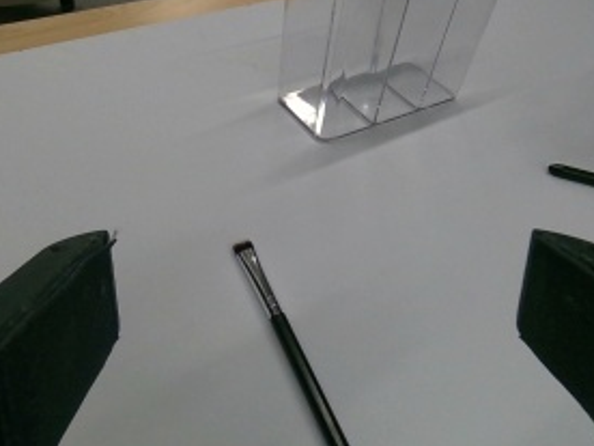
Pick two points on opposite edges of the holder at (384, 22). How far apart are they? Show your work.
Physical span ≈ 12.9 cm
Opposite edges: (283, 52), (472, 52)
Span in pixels = 472 - 283 = 189 px
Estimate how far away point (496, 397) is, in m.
0.20
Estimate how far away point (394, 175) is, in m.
0.29
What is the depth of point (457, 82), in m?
0.33
